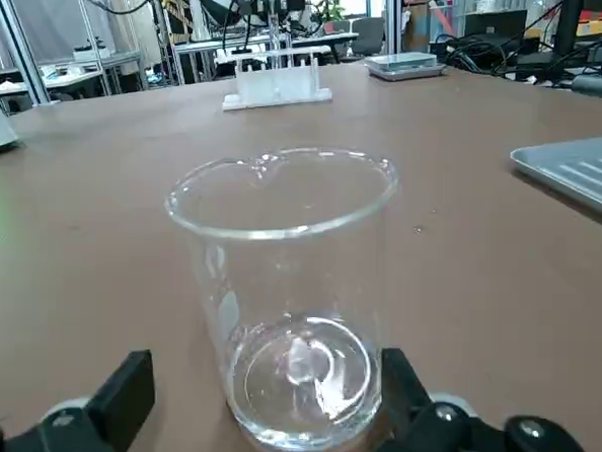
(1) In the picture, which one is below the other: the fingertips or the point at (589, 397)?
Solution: The point at (589, 397)
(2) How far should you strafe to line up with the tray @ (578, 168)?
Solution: Right 26.0 cm
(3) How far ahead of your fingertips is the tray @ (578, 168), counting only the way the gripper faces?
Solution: About 19.8 cm
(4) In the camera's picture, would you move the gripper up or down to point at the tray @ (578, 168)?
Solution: Up
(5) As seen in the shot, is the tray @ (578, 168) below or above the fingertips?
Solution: Above
